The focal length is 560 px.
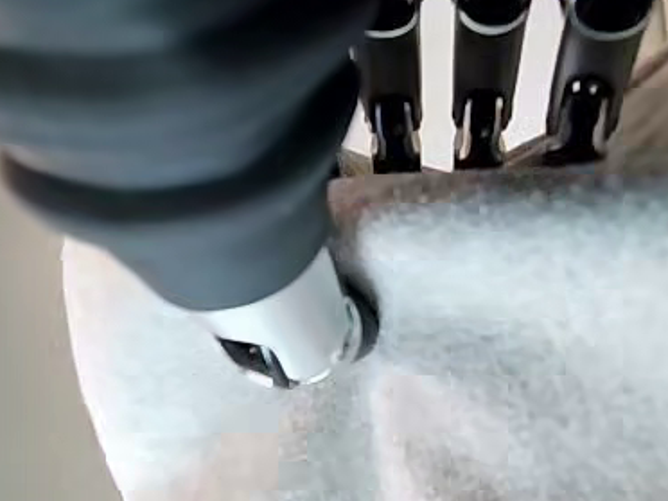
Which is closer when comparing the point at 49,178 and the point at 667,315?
the point at 49,178

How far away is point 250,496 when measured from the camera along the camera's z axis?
0.12 meters

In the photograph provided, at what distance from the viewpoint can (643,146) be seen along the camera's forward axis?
104 millimetres

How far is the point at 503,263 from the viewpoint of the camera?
9.6 cm

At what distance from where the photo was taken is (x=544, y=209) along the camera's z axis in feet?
0.30

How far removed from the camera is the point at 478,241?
0.318 ft

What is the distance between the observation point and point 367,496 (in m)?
0.11

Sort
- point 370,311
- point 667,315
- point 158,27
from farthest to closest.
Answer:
point 370,311 > point 667,315 > point 158,27

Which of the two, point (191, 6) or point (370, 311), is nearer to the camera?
point (191, 6)

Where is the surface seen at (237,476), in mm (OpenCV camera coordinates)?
(-21, 50, 127)

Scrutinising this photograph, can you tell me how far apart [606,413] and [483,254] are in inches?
1.37

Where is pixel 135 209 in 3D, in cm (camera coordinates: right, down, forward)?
(-2.1, -0.4, 6.2)

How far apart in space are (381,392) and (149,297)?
5.0cm

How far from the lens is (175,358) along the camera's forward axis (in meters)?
0.12

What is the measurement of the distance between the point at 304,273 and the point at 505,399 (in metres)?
0.04

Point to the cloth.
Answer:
[645, 395]

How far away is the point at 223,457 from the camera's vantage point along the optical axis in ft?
0.42

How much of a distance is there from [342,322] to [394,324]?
11 millimetres
